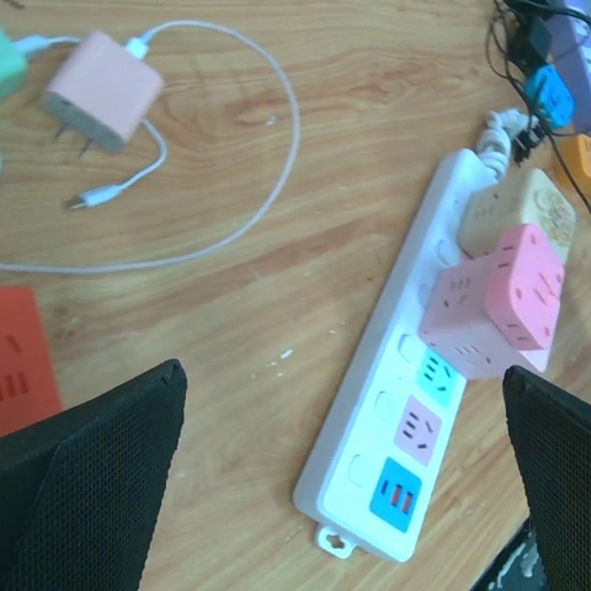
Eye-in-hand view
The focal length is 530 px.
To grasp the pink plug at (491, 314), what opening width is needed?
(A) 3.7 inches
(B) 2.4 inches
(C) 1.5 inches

A

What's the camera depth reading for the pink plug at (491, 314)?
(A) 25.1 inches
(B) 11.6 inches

B

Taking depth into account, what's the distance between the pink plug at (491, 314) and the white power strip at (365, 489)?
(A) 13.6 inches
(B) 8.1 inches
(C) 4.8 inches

C

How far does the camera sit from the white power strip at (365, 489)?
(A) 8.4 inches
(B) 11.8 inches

B

